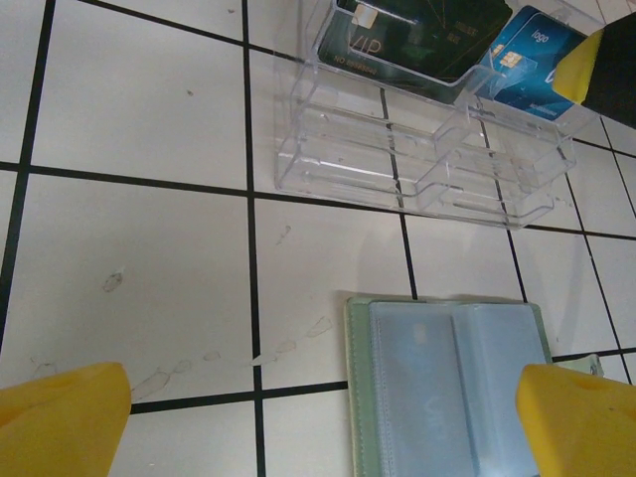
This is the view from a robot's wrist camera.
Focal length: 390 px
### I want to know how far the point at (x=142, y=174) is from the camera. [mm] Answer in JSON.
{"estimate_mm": 186}

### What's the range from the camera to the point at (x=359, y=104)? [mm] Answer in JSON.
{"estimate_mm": 264}

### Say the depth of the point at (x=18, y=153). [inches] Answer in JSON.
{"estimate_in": 6.5}

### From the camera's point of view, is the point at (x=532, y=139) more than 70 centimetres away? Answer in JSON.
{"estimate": false}

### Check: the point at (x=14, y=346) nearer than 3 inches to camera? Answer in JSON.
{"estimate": false}

